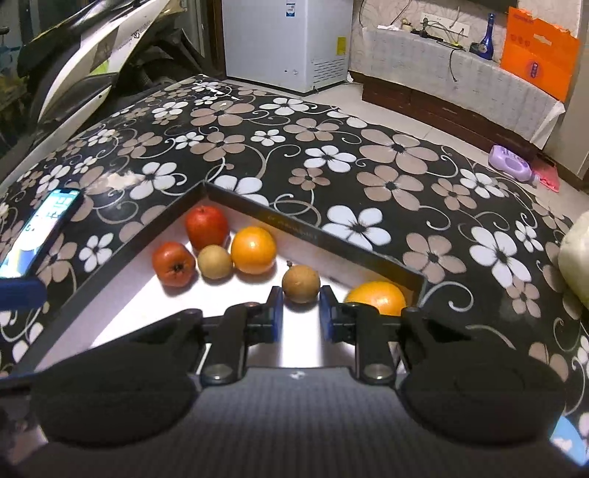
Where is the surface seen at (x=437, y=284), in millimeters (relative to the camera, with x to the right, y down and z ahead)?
(105, 44, 186)

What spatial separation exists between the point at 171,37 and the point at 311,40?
34.25 inches

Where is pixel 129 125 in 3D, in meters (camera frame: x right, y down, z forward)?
(-0.292, -0.174, 0.384)

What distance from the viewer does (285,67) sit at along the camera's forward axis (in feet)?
5.113

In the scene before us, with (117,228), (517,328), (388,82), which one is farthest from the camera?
(388,82)

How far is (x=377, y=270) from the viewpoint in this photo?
0.157 metres

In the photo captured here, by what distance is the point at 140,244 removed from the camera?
0.166 metres

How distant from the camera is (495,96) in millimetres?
1034

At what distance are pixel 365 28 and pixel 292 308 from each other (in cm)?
169.8

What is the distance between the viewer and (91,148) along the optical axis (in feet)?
1.115

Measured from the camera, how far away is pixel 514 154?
110.9cm

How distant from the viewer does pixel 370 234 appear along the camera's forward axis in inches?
8.78

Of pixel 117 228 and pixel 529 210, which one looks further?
pixel 529 210

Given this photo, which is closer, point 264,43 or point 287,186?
point 287,186

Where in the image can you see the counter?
(368, 166)

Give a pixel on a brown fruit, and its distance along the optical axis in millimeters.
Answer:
[300, 284], 147 millimeters

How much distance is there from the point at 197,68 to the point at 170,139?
105.4 centimetres

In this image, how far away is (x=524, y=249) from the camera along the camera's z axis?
20.9 cm

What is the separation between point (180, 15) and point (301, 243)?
126.7 centimetres
